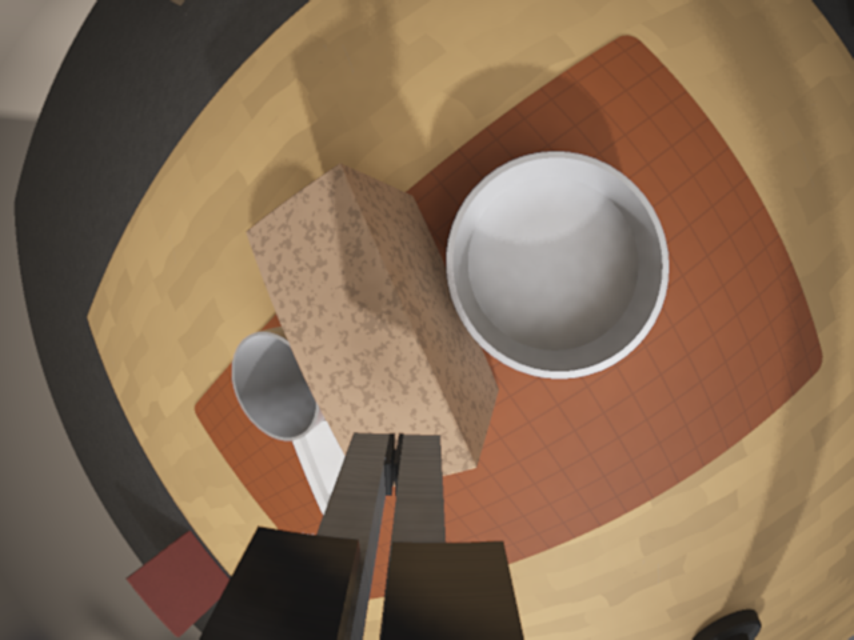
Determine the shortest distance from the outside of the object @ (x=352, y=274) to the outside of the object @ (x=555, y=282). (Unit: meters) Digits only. 0.006
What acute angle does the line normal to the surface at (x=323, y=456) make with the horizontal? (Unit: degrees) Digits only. 90
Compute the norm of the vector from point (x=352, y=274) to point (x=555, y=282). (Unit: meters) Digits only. 0.121
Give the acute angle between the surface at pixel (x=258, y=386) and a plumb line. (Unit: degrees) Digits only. 4
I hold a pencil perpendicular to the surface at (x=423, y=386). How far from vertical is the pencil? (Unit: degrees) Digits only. 0
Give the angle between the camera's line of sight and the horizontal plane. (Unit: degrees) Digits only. 71
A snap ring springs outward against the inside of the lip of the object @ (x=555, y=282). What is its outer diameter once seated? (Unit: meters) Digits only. 0.104
